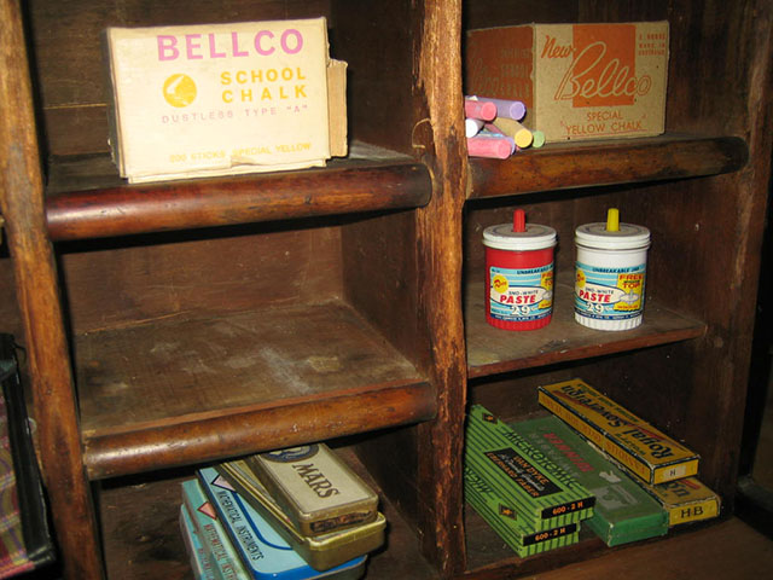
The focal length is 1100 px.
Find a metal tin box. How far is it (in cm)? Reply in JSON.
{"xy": [285, 528], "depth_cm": 86.0}
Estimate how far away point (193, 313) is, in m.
1.016
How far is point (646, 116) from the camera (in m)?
0.940
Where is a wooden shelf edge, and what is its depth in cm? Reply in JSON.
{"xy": [238, 201], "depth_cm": 76.2}
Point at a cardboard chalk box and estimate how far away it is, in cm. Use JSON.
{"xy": [224, 98], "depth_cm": 76.8}
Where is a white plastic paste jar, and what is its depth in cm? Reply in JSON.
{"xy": [610, 273], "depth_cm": 94.0}
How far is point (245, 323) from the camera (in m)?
1.002
